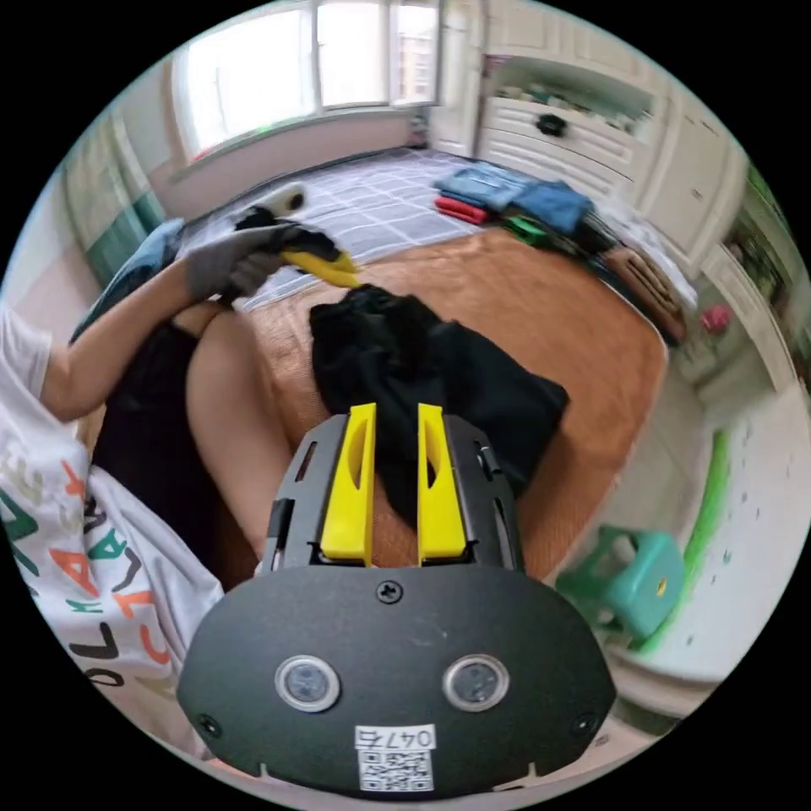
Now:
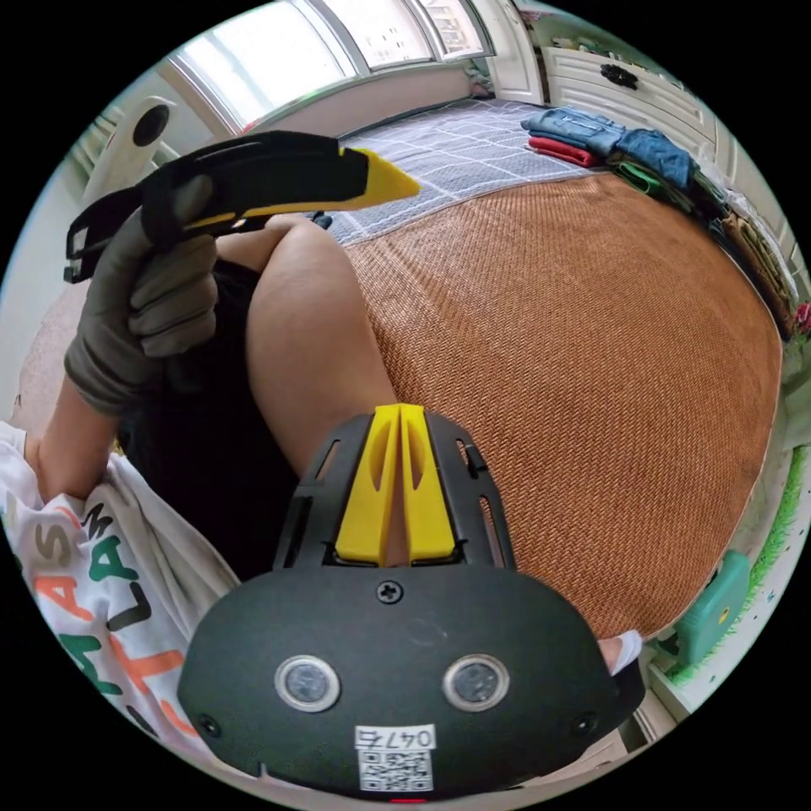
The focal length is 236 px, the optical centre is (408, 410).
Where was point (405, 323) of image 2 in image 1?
[295, 375]
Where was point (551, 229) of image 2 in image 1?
[417, 291]
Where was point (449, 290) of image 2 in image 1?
hidden
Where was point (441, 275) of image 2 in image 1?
hidden
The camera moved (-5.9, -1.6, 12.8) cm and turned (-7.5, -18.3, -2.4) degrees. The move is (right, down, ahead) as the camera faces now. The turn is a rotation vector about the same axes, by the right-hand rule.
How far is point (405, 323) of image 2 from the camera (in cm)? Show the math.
Match in image 1: (295, 375)
Lens distortion: too large to triangulate
Depth by eye ≈ 26.0 cm
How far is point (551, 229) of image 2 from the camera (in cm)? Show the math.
Match in image 1: (417, 291)
Lens distortion: too large to triangulate
Depth by eye ≈ 27.0 cm
